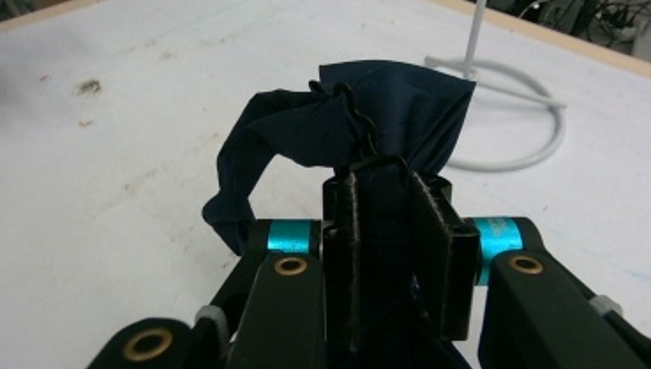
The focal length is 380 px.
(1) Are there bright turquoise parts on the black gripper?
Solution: Yes, there are.
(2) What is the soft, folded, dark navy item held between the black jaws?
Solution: A piece of cloth
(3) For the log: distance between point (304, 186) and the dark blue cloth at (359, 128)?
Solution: 13.7 centimetres
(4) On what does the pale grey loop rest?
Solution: The pale grey loop rests on the white tabletop.
